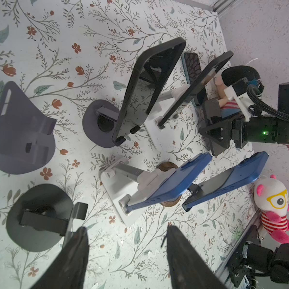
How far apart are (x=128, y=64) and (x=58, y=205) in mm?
294

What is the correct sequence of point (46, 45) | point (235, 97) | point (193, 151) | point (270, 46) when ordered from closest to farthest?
1. point (46, 45)
2. point (235, 97)
3. point (193, 151)
4. point (270, 46)

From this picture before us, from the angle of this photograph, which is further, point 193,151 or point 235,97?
point 193,151

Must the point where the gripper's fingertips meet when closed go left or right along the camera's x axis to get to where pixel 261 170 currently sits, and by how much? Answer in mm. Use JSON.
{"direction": "right", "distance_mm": 158}

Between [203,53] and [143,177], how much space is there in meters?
0.490

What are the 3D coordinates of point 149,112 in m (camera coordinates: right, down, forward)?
(0.005, -0.049, 0.264)

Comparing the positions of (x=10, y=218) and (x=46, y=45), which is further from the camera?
(x=46, y=45)

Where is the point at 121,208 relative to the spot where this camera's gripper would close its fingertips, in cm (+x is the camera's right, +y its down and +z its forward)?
(-2.9, 4.8, 16.9)

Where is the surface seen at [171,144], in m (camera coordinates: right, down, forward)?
(0.062, 0.000, 0.404)

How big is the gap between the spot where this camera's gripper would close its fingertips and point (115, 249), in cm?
23.4

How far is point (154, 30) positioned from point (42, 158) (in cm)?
40.0

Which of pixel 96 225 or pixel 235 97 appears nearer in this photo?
pixel 96 225

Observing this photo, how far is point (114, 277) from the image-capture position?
279 millimetres

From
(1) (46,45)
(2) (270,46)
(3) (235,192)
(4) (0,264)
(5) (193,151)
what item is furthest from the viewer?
(2) (270,46)

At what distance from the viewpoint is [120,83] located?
33.3 cm

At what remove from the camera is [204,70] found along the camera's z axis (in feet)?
0.715

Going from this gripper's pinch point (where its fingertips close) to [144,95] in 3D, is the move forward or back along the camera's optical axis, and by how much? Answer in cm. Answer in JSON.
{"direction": "forward", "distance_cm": 10.3}

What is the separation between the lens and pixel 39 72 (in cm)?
24.1

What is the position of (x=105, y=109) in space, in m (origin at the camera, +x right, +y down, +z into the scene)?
(-0.072, -0.058, 0.282)

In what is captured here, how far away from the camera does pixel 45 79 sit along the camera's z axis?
24.5 centimetres

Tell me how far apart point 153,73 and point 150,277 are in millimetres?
353

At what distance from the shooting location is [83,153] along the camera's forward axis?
10.59 inches

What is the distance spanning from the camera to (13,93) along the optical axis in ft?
0.427

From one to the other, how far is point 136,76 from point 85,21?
0.247 metres

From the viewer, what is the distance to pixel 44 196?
22.6 centimetres

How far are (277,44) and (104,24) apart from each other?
1.988 ft

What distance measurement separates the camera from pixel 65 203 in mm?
242
